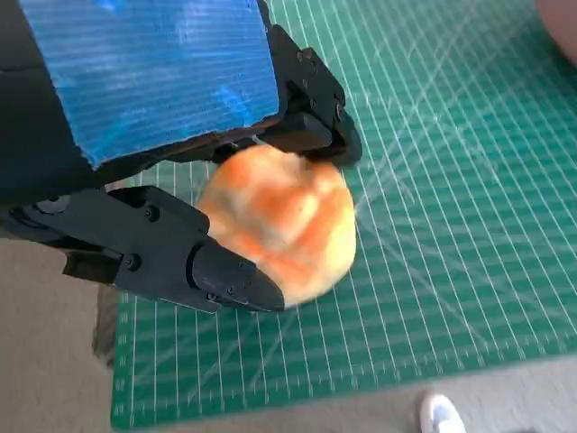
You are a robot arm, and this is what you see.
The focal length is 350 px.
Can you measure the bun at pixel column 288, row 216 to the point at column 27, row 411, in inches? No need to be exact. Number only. 6
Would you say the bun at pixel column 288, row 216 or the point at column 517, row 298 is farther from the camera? point at column 517, row 298
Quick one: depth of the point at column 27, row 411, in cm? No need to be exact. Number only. 15
